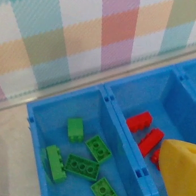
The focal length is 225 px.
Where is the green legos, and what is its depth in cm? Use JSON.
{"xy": [84, 164], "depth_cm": 42.8}
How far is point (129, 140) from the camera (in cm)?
36.3
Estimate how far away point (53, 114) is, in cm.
45.0
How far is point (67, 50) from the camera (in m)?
0.525
